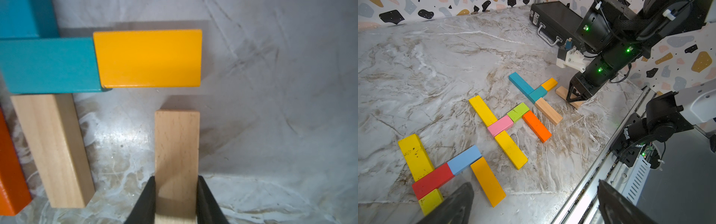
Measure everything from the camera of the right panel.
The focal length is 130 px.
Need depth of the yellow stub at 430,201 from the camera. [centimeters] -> 21.9 cm
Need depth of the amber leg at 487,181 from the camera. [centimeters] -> 25.2 cm
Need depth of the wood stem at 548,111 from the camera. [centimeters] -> 36.8 cm
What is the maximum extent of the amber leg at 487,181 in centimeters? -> 8.9 cm
